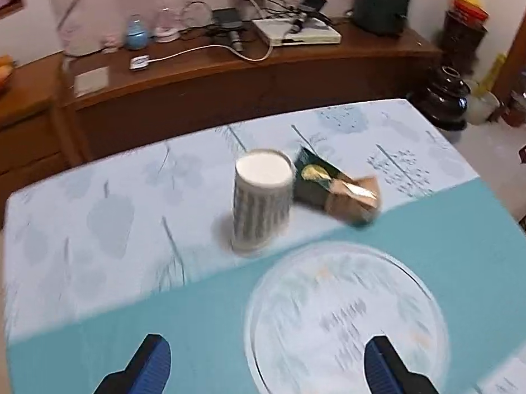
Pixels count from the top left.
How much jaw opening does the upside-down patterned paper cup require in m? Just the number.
0.058

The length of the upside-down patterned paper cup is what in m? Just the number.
0.100

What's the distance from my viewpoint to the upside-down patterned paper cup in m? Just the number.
0.307

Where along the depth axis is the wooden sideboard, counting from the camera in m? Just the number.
1.162

